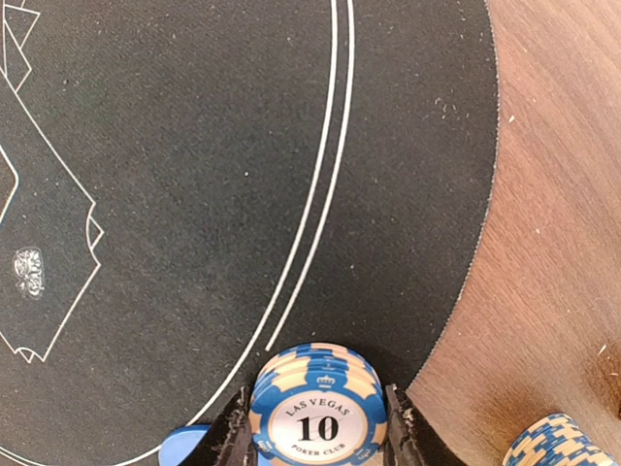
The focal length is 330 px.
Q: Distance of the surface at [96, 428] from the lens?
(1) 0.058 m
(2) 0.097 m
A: 2
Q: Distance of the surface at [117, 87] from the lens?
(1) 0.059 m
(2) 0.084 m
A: 2
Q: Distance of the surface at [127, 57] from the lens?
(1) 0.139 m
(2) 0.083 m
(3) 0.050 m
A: 2
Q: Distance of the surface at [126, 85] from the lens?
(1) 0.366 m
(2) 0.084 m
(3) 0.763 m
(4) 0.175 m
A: 2
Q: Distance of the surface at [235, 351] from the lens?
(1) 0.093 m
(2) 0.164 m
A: 1
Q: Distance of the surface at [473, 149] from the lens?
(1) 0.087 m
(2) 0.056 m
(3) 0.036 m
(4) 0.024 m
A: 1
